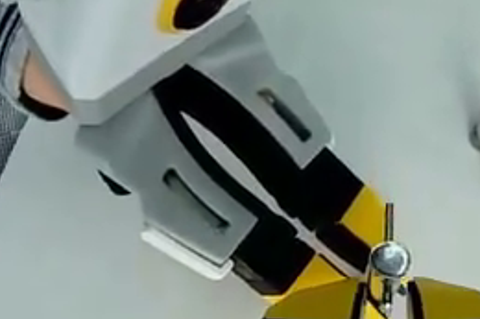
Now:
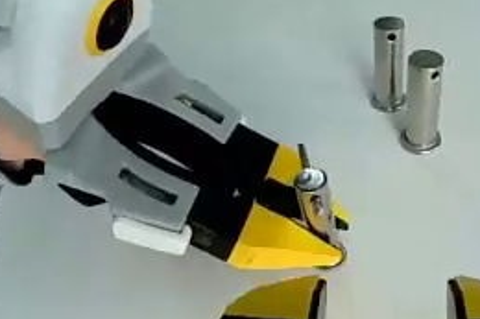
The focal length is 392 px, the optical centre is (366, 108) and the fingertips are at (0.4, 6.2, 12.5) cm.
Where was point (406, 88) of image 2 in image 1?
out of view
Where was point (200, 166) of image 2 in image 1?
[265, 189]
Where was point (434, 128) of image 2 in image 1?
out of view
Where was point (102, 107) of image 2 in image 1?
[166, 84]
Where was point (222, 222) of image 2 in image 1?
[272, 268]
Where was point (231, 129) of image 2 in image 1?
[315, 153]
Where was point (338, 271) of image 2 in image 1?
out of view
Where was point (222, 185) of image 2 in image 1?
[285, 219]
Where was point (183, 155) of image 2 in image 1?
[249, 170]
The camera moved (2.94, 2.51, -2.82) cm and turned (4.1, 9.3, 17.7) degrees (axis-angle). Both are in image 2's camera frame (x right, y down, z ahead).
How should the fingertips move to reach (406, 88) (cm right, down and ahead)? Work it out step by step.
Same point in image 1: out of view, so can't triangulate
Depth by eye ≈ 22.5 cm
Right of the camera = (x - centre x) * depth / focal length = (406 - 366) * 22.5 / 392 = 2.3 cm
Down from the camera = (y - centre y) * depth / focal length = (88 - 108) * 22.5 / 392 = -1.1 cm
Offset = (right, down, depth) - fingertips = (2.3, -1.1, 22.5) - (0.4, 6.2, 12.5) = (1.9, -7.3, 10.0) cm
Between the fingers? no
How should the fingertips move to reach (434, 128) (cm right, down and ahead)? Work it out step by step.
Same point in image 1: out of view, so can't triangulate
Depth by eye ≈ 23.6 cm
Right of the camera = (x - centre x) * depth / focal length = (434 - 366) * 23.6 / 392 = 4.1 cm
Down from the camera = (y - centre y) * depth / focal length = (128 - 108) * 23.6 / 392 = 1.2 cm
Offset = (right, down, depth) - fingertips = (4.1, 1.2, 23.6) - (0.4, 6.2, 12.5) = (3.7, -5.0, 11.1) cm
Between the fingers? no
